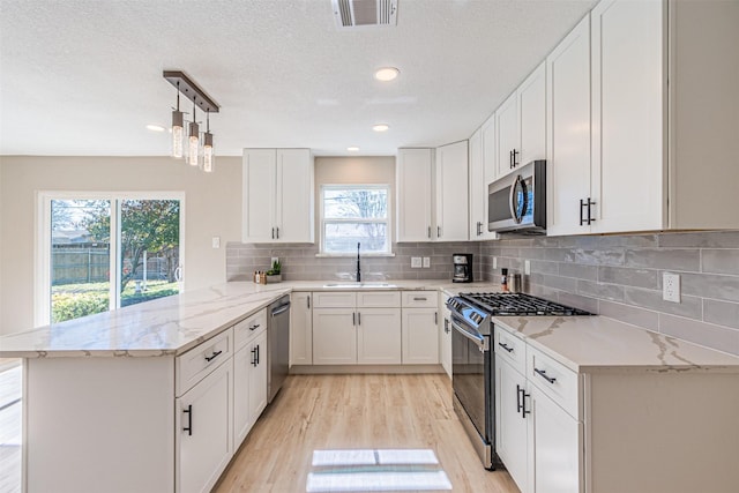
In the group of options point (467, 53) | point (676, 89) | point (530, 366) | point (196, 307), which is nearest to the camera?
point (676, 89)

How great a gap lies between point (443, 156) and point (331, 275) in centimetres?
180

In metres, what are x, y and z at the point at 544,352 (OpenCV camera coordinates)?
(0.69, 0.42, 1.36)

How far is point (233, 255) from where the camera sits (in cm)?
396

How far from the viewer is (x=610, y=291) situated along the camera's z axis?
1806 millimetres

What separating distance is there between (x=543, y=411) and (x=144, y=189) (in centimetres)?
438

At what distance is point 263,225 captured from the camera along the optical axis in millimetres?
3652

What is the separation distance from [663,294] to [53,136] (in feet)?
15.7

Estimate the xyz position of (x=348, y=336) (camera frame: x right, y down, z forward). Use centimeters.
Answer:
(-21, 88, 333)

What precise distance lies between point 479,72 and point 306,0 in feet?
3.63

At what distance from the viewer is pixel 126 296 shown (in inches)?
157

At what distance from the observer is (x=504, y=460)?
181cm

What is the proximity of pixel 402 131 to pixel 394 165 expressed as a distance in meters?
0.90

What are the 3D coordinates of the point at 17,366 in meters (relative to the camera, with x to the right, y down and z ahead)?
(-3.52, 1.20, 3.42)

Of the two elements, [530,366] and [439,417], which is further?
[439,417]

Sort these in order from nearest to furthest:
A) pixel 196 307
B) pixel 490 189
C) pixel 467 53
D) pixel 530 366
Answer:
1. pixel 530 366
2. pixel 467 53
3. pixel 196 307
4. pixel 490 189

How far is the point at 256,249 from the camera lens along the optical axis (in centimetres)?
396

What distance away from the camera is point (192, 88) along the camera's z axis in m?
2.15

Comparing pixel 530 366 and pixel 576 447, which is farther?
pixel 530 366

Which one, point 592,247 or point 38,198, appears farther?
point 38,198

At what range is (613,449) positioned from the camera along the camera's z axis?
3.77 ft

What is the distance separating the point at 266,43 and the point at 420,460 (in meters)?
2.47

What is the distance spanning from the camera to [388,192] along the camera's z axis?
4023mm
